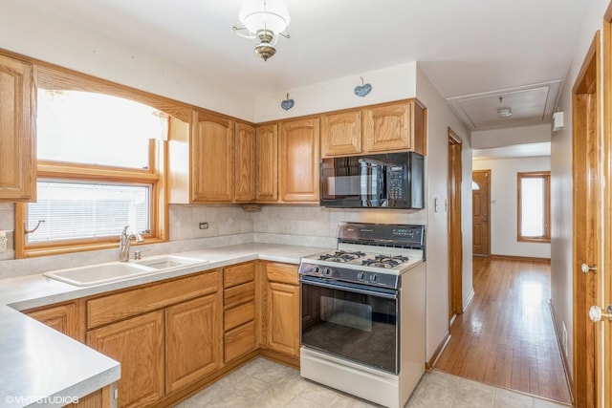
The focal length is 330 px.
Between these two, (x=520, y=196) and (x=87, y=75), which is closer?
(x=87, y=75)

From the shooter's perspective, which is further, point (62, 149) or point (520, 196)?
point (520, 196)

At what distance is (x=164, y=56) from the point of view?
8.00 ft

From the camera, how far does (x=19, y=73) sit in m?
1.74

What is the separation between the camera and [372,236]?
2.79 meters

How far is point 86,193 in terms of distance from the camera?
2.40 meters

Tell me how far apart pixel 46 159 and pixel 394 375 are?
2.64 metres

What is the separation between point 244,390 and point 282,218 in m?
1.63

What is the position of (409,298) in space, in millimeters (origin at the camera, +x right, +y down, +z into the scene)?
(713, 650, 2277)

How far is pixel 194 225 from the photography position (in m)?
2.99

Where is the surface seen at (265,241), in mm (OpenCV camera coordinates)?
(-435, 399, 3551)

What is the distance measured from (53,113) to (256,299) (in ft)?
6.45

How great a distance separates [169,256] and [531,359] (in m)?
3.18

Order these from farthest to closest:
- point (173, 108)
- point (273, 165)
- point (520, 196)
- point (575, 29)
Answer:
point (520, 196) → point (273, 165) → point (173, 108) → point (575, 29)

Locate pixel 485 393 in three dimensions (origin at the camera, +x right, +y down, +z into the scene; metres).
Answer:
(1.28, 1.35, 2.37)

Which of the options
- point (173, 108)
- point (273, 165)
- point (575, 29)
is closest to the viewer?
point (575, 29)

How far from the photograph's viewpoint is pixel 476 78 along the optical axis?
2766mm

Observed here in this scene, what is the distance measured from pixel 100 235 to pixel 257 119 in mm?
1729

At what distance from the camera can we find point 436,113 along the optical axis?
9.68 ft

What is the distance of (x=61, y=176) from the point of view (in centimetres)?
222

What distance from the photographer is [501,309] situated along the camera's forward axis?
4.22 metres

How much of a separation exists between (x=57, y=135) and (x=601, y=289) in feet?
10.1

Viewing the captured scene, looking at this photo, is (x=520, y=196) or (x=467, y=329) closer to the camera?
(x=467, y=329)
